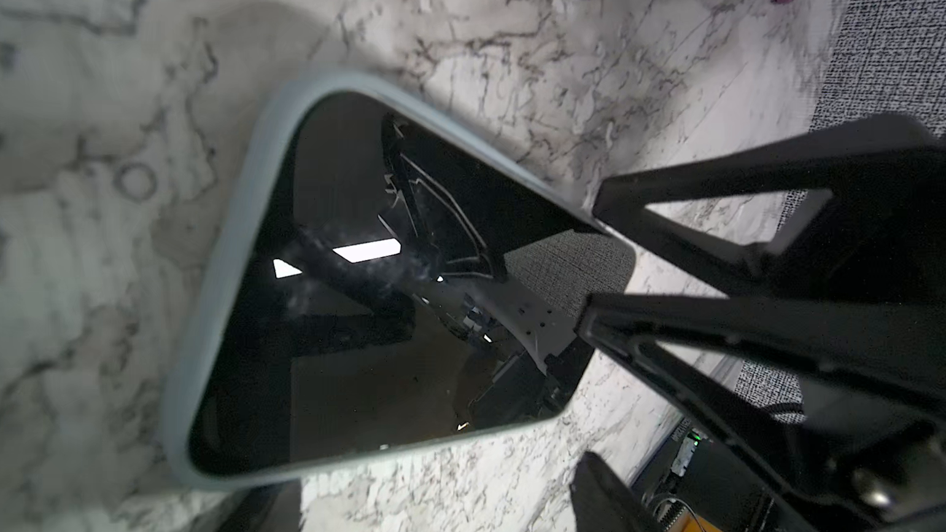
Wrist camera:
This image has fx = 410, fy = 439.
Operator: If a printed copy of the photo were rotated by 180 degrees once, where would the marble near (x=74, y=19) be, left or right?
Robot: right
Operator: Which way in the image would the marble near (x=74, y=19) need to slide to cover the phone near (x=401, y=277), right or left?
Robot: right
Operator: If a banner gradually covered the image from the top down, which of the phone near (x=401, y=277) or the marble near (x=74, y=19) would be hidden first?
Robot: the marble
Operator: Considering only the marble near (x=74, y=19) and the phone near (x=401, y=277), is the marble near (x=74, y=19) in the foreground or the background?
Robot: the foreground
